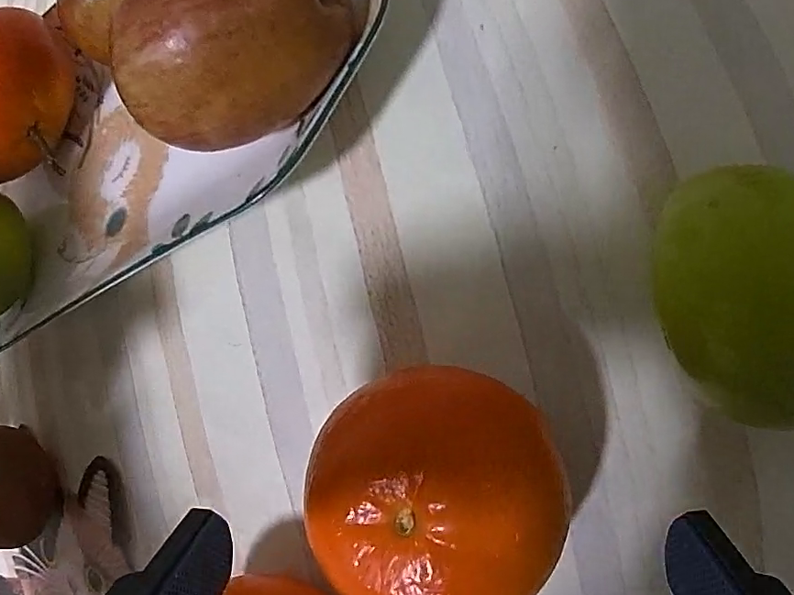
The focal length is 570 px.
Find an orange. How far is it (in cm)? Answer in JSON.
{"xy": [437, 511], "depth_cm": 10.9}
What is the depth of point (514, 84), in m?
0.151
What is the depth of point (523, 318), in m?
0.152
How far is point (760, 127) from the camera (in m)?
0.132
